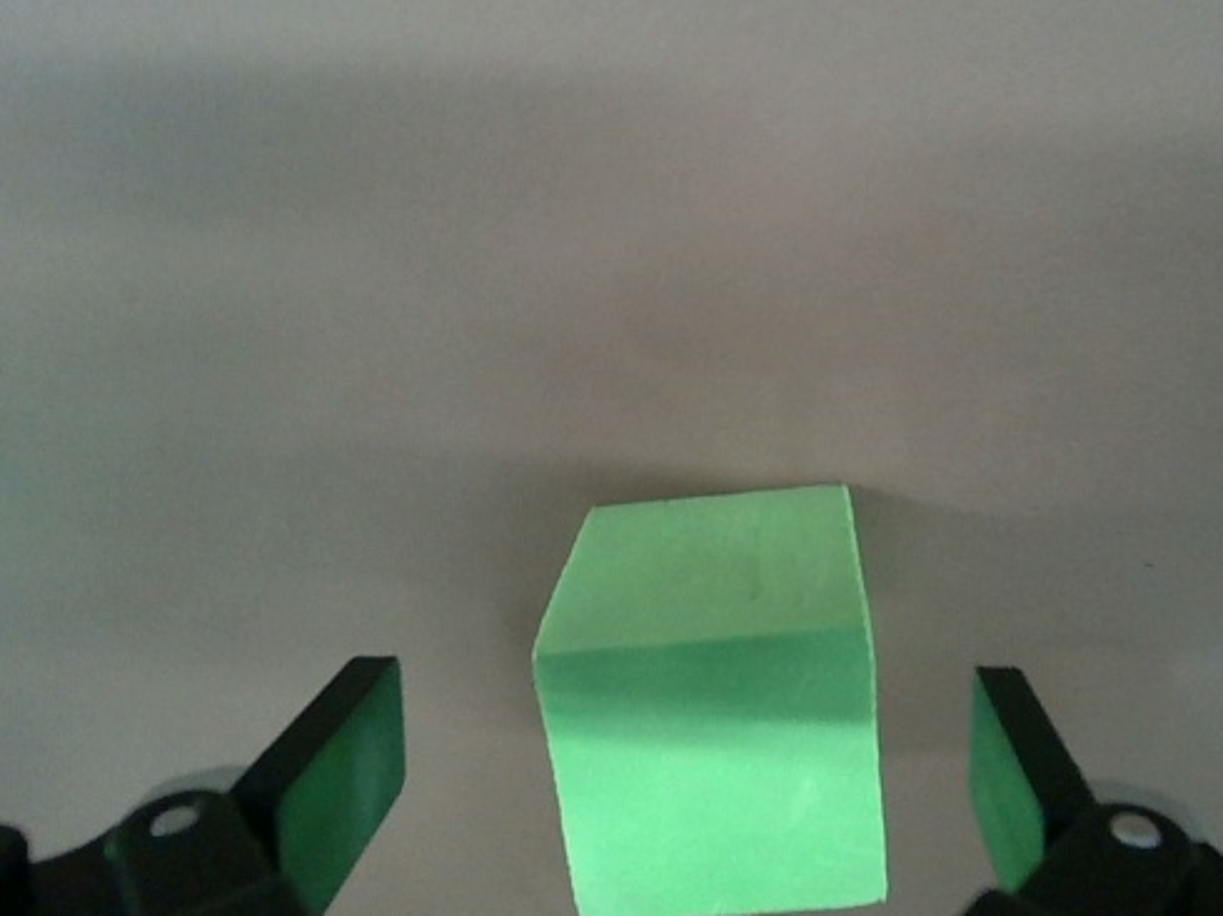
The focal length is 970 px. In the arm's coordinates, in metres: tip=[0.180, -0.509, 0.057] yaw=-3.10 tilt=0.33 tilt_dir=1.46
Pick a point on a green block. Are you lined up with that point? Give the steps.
Green block: pixel (705, 650)
Spot straight below the gripper: (688, 713)
Error right in the picture ≈ 0.003 m
Error up in the picture ≈ 0.012 m
Picture right, in the arm's axes = (cos(yaw), sin(yaw)) = (cos(-3.10), sin(-3.10)) = (-0.999, -0.042)
Picture up, in the arm's axes = (-sin(yaw), cos(yaw)) = (0.042, -0.999)
Move = error right * picture right + error up * picture up = 0.003 * (-0.999, -0.042) + 0.012 * (0.042, -0.999) = (-0.002, -0.012) m
Goal = tip + move = (0.180, -0.509) + (-0.002, -0.012) = (0.178, -0.521) m
Distance to move = sqrt((-0.002)^2 + (-0.012)^2) = 0.012 m
Lined up (within 0.02 m)? 0.012 < 0.02, so yes
